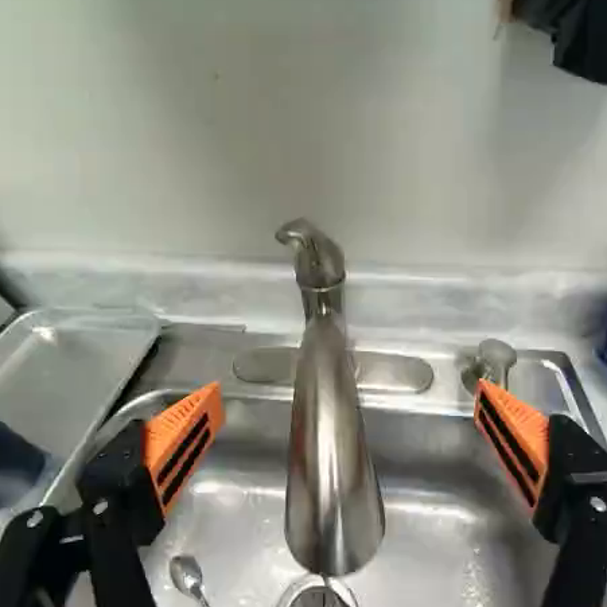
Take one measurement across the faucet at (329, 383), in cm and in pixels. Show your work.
Real span ≈ 23.1 cm
Opposite edges: (326, 234), (335, 577)
Span in pixels = √((335 - 326)² + (577 - 234)²) = 343 px
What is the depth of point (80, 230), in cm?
43.1
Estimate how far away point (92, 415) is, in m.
0.385
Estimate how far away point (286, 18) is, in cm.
25.5
